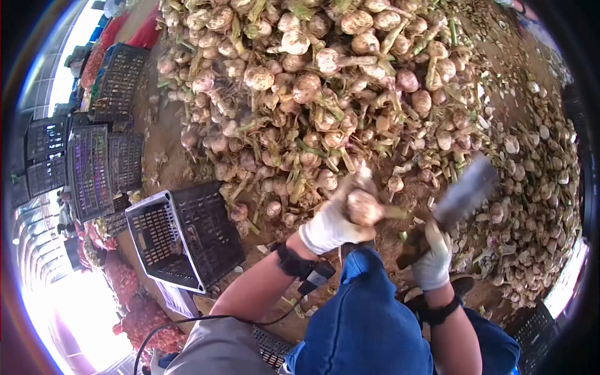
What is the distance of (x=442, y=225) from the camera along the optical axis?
24.1cm

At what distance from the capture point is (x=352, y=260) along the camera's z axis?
0.377 metres

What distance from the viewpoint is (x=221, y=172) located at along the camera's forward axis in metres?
0.528

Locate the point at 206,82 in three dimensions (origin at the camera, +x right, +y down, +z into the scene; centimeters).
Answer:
(-21.8, -25.7, 34.3)

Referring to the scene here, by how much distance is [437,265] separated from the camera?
0.221 meters

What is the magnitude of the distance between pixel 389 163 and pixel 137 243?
92.4 centimetres

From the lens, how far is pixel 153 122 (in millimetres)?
646

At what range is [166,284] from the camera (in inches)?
22.23

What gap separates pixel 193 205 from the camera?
1.490 feet

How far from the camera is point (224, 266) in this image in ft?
1.706

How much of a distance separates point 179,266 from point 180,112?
23.12 inches

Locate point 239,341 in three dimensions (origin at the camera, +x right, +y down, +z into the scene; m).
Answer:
(-0.085, 0.197, 0.191)

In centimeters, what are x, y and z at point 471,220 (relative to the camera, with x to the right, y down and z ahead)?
(49.8, 7.4, 39.6)

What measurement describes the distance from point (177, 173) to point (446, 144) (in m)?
0.935

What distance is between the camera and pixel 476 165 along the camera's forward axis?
7.19 inches

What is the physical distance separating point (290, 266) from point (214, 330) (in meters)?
0.158

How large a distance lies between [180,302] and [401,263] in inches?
30.13

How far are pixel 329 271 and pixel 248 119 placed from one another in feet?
1.181
